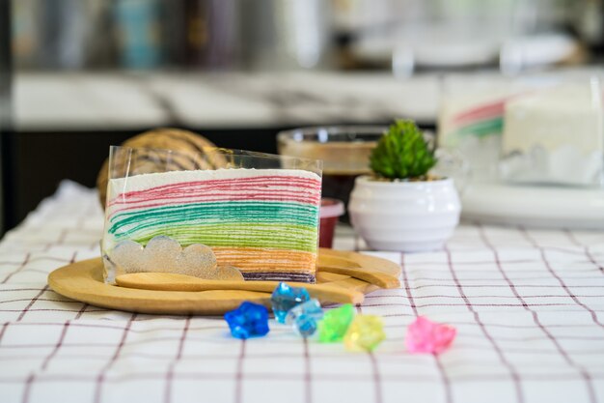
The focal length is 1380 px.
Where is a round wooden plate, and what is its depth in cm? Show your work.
Location: (213, 302)
Edge pixels: (54, 290), (398, 273)
Apparent span = √((398 − 54)² + (290 − 273)²) = 344 px
Real span ≈ 19.0 cm
Distance = focal length × real span ÷ apparent span = 1380 × 19.0 ÷ 344 = 76.2 cm
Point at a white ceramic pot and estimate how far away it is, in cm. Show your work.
Location: (404, 214)
Edge pixels: (348, 211), (458, 215)
Apparent span = √((458 − 348)² + (215 − 211)²) = 110 px
Real span ≈ 7.3 cm
Distance = focal length × real span ÷ apparent span = 1380 × 7.3 ÷ 110 = 91.6 cm
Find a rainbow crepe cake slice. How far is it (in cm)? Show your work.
Location: (224, 216)
Edge pixels: (106, 205), (316, 228)
Apparent span = √((316 − 106)² + (228 − 205)²) = 211 px
Real span ≈ 11.9 cm
Distance = focal length × real span ÷ apparent span = 1380 × 11.9 ÷ 211 = 77.8 cm
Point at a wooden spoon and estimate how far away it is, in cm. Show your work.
Location: (220, 284)
Edge pixels: (116, 278), (363, 294)
Apparent span = √((363 − 116)² + (294 − 278)²) = 248 px
Real span ≈ 13.6 cm
Distance = focal length × real span ÷ apparent span = 1380 × 13.6 ÷ 248 = 75.7 cm
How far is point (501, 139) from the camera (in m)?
1.095
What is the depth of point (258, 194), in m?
0.774
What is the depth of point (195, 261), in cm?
77.6
